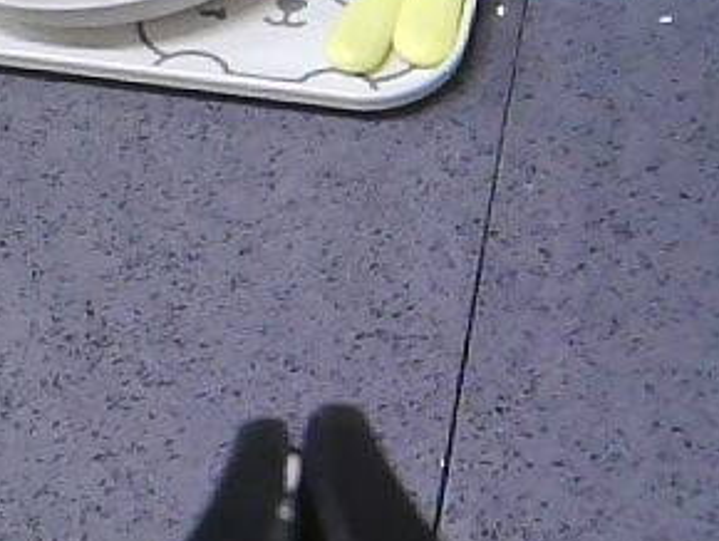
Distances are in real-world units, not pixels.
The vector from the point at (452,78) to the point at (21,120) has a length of 15.8 centimeters.
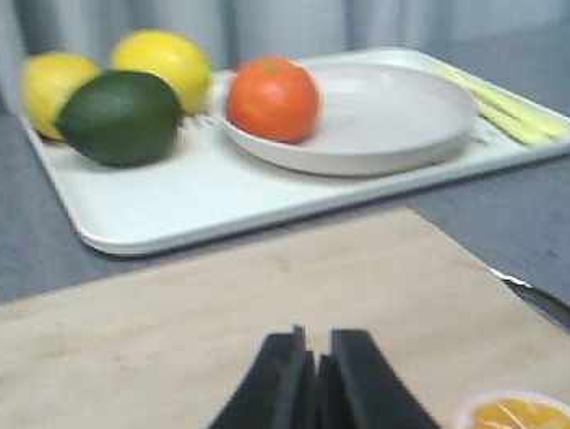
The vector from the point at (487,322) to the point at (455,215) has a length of 14.2 centimeters.
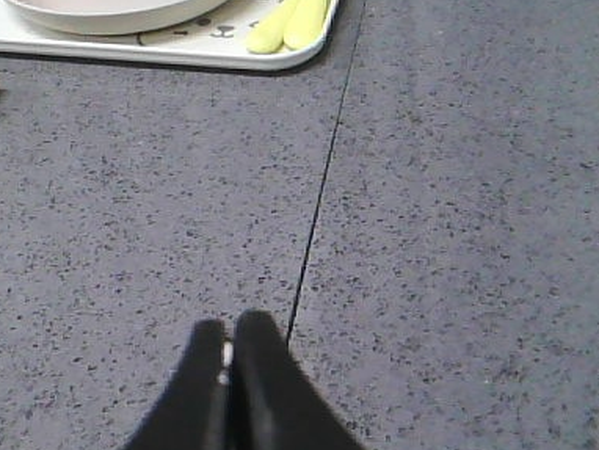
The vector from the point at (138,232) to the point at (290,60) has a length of 15.6 centimeters.
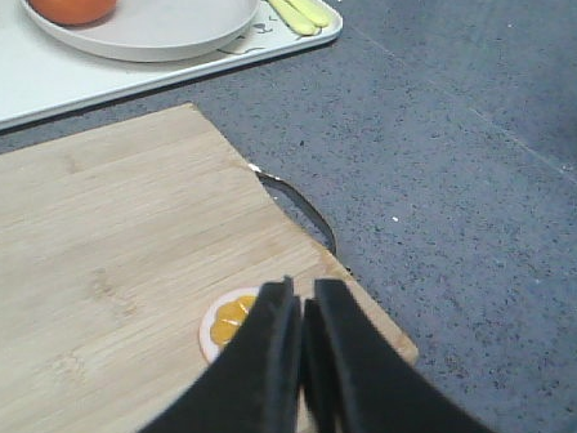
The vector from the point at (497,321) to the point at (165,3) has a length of 40.0 centimeters.
